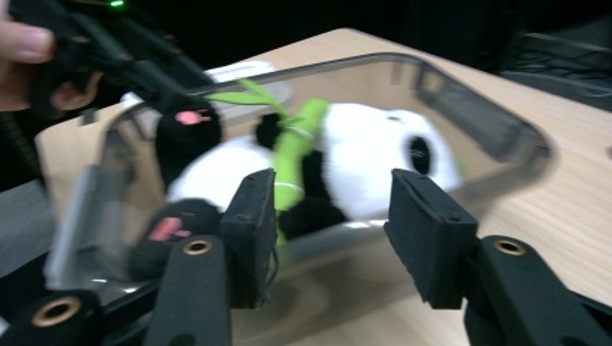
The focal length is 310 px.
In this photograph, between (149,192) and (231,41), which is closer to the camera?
(149,192)

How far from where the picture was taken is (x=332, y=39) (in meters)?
0.65

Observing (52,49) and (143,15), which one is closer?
(52,49)

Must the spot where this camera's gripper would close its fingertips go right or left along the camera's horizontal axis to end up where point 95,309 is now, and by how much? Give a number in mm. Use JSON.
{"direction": "left", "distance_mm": 46}

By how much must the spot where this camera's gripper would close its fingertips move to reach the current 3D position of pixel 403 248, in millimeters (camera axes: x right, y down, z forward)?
(19, 15, -24)

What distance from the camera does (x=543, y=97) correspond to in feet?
1.45

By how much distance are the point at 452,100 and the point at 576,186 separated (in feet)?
0.63

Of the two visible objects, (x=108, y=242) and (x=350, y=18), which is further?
(x=350, y=18)

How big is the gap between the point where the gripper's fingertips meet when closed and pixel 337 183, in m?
0.08

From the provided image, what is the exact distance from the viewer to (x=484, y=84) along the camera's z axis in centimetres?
48.0

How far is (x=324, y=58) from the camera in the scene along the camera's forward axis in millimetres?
580

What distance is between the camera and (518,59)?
1918mm

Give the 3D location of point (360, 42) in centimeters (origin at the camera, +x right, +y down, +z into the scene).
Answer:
(11.0, -26.1, 62.8)

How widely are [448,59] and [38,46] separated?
1.87m

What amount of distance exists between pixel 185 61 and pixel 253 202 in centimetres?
21.2

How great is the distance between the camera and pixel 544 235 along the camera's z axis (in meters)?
0.27

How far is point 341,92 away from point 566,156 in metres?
0.28

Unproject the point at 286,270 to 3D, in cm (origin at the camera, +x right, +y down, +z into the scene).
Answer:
(-0.8, 4.2, 13.4)

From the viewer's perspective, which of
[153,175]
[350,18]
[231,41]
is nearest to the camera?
[153,175]

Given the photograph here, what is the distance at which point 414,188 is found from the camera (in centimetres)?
8.7

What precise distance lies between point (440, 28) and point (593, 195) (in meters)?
1.60

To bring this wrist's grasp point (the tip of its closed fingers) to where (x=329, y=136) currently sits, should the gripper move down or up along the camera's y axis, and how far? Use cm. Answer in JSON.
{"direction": "up", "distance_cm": 3.0}

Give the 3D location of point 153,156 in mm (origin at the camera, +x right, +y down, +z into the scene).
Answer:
(-114, -12, 235)

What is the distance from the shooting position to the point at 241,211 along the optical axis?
7.3 centimetres

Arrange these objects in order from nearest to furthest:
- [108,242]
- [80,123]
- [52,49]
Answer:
[108,242] < [52,49] < [80,123]

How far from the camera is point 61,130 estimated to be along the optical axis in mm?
442

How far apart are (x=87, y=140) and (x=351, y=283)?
40.9cm
